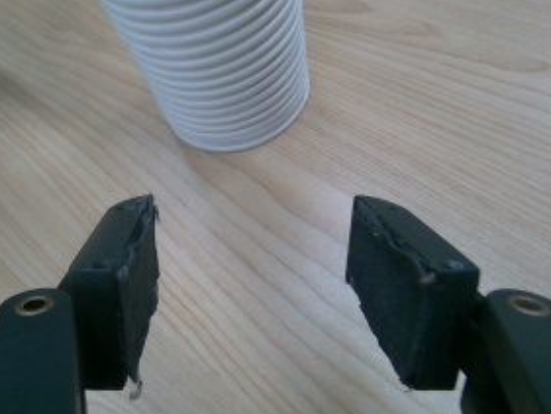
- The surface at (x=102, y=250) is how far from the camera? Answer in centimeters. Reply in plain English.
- From the viewpoint of this photo, the surface at (x=102, y=250) is 7.4 cm away.
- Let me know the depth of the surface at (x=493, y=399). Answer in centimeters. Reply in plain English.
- The surface at (x=493, y=399) is at a depth of 7.0 cm.
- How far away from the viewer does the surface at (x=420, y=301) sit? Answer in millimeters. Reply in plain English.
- In camera coordinates, the surface at (x=420, y=301) has a depth of 75 mm.
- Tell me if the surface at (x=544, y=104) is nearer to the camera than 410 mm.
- yes
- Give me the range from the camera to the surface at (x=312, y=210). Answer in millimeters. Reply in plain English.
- From the lens, the surface at (x=312, y=210) is about 176 mm away.
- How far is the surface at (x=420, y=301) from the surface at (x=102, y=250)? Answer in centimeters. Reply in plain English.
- The vector from the surface at (x=420, y=301) to the surface at (x=102, y=250) has a length of 5.6 cm.
